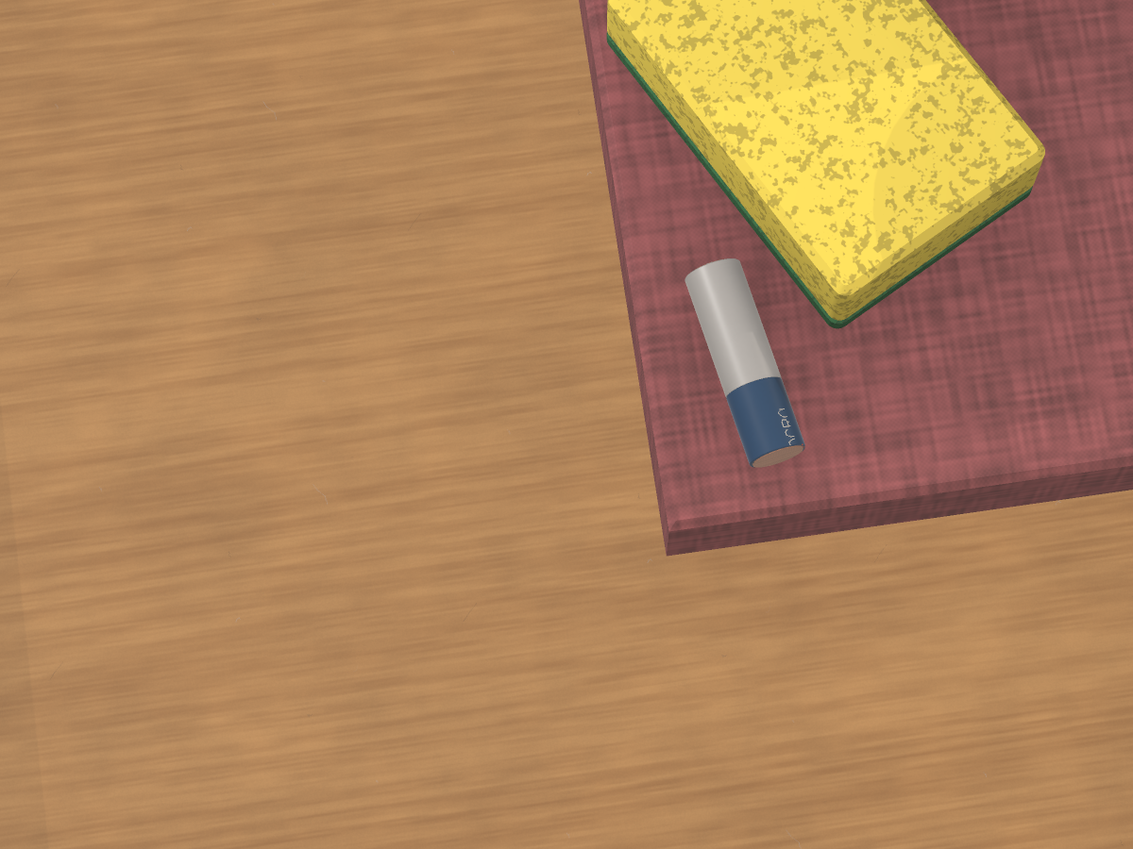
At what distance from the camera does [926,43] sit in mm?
867

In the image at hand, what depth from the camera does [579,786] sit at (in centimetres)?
170.7

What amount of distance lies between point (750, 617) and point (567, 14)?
0.325 m

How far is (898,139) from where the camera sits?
861 millimetres

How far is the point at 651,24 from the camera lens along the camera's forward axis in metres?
0.869

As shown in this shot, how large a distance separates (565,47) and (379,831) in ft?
1.341

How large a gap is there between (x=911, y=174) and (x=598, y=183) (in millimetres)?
934

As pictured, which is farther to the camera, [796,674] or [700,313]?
[796,674]

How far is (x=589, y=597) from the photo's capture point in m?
1.731

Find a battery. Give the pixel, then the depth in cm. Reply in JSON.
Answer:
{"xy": [745, 362], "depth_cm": 86.2}

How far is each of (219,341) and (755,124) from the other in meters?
0.931

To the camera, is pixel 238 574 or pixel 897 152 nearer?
pixel 897 152

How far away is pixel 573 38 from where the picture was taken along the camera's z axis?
71.20 inches

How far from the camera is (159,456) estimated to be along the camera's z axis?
1.751 metres

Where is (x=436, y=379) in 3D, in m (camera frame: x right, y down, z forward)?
(-0.064, -0.022, 1.761)

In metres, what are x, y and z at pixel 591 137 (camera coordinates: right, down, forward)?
(0.013, -0.144, 1.794)

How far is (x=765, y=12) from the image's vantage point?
87.0cm
